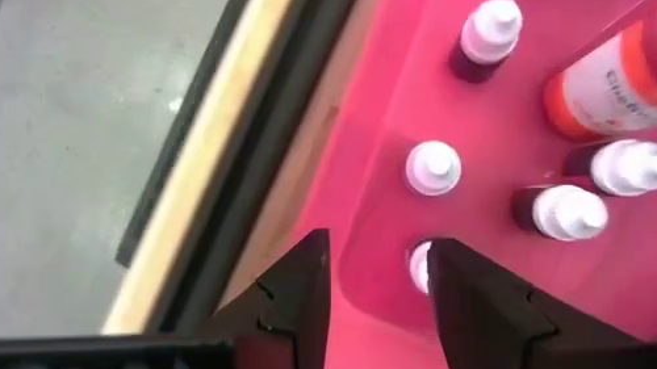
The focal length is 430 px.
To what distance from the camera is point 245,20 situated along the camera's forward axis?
0.593 ft

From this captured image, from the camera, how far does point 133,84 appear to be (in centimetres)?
111.9

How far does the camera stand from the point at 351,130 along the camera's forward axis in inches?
6.74

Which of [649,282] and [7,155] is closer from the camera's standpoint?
[649,282]

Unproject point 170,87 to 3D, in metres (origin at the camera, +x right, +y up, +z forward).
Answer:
(-0.407, 0.251, 1.104)

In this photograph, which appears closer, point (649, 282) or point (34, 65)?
point (649, 282)

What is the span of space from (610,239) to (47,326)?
134.9cm

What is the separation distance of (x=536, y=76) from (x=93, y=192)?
119.3 centimetres

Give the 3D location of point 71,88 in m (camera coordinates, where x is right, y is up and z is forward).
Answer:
(-0.682, 0.255, 1.144)

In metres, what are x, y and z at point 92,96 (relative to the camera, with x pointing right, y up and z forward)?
(-0.621, 0.232, 1.135)

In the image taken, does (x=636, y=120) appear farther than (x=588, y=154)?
No

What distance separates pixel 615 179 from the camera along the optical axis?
0.12 m

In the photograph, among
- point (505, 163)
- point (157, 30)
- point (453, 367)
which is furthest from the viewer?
point (157, 30)

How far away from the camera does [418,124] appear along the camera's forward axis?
0.17 metres

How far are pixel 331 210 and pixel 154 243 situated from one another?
0.07 meters

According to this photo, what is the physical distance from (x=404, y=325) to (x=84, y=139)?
1.19m

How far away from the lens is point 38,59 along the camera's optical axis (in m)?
1.16

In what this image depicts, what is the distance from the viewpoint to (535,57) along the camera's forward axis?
0.537 ft

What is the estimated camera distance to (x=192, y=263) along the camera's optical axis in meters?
0.17

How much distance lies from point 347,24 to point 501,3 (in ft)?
0.20

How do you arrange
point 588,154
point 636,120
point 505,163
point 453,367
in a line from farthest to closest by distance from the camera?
point 505,163 > point 588,154 > point 636,120 > point 453,367

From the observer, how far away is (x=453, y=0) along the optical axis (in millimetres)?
168

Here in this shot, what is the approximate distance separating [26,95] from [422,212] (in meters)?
1.33
